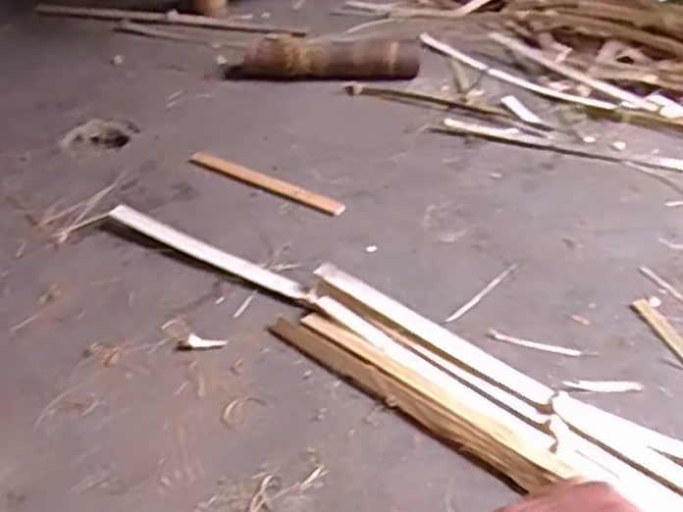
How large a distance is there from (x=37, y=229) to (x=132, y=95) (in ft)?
1.350

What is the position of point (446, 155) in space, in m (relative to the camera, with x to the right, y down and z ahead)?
(0.177, -0.170, 1.235)

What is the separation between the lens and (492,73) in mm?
1450

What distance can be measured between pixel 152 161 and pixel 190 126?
0.136m

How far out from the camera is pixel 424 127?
1.306 meters

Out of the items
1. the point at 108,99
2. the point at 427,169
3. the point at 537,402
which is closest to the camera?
the point at 537,402

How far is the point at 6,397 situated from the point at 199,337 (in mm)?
234

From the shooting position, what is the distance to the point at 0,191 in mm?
1167

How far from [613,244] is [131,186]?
75.2 cm

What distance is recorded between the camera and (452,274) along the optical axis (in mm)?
1024

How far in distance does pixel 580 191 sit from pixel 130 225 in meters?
0.698

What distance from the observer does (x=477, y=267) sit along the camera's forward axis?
103.8 centimetres

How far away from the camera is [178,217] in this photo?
1.108 m

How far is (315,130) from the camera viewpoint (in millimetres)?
1293

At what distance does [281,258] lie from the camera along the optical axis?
3.451 ft

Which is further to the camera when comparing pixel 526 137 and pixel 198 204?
pixel 526 137

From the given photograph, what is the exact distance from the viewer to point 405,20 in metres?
1.596

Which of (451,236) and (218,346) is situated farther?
(451,236)

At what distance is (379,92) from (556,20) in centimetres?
42.2

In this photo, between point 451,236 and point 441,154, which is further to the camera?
point 441,154

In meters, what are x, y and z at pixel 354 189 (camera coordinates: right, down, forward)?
(0.021, -0.106, 1.174)

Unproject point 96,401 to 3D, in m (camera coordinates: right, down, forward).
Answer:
(-0.290, 0.173, 0.865)

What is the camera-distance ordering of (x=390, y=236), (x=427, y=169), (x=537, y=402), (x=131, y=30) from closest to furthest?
(x=537, y=402), (x=390, y=236), (x=427, y=169), (x=131, y=30)
